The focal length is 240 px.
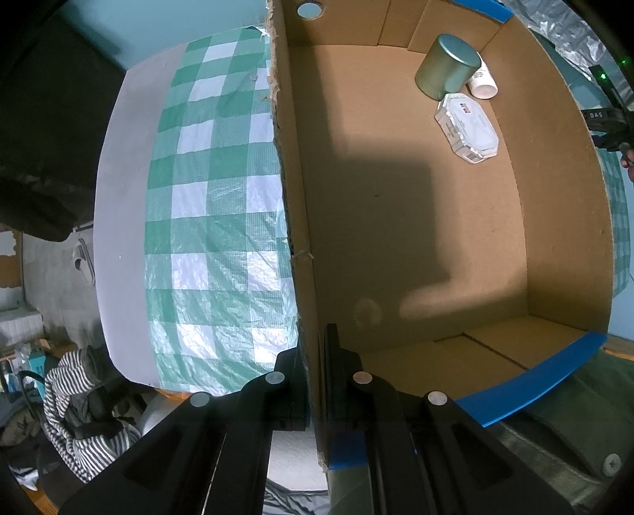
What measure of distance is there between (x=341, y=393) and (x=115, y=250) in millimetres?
239

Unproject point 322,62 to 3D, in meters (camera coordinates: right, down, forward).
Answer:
(0.007, -0.193, 0.170)

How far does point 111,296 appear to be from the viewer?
18.1cm

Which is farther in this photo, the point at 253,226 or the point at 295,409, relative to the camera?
the point at 253,226

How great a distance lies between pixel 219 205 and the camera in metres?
0.18

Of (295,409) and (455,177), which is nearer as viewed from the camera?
(295,409)

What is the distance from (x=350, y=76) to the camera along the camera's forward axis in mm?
171

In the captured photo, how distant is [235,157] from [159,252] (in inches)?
4.09

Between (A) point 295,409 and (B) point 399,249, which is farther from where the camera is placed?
(B) point 399,249

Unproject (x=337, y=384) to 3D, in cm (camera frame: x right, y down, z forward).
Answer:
(0.8, 4.2, 7.9)

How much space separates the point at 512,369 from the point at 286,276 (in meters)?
0.17

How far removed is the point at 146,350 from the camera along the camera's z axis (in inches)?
7.20

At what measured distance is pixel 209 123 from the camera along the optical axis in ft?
0.57

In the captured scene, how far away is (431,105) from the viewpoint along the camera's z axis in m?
0.17

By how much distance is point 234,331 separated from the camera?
181 millimetres

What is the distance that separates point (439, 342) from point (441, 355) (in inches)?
0.95

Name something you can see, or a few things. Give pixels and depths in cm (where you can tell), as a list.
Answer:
- white bottle (481, 82)
- striped garment (58, 425)
- white octagonal packet (468, 129): 15.3 cm
- open cardboard box (300, 221)
- grey-green round tin (447, 71)

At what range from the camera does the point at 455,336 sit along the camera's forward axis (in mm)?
178
